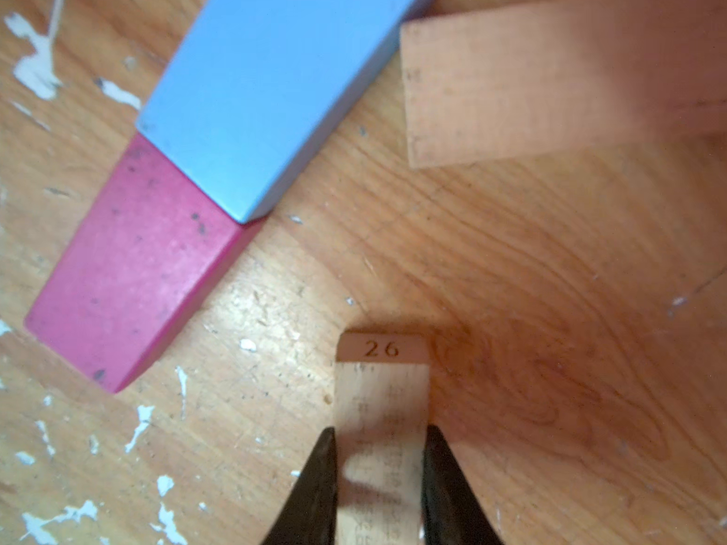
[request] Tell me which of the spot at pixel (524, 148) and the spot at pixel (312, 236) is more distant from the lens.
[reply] the spot at pixel (312, 236)
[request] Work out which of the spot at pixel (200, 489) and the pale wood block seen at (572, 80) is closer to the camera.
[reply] the pale wood block seen at (572, 80)
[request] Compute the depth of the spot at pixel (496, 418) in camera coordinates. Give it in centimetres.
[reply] 9.7 centimetres
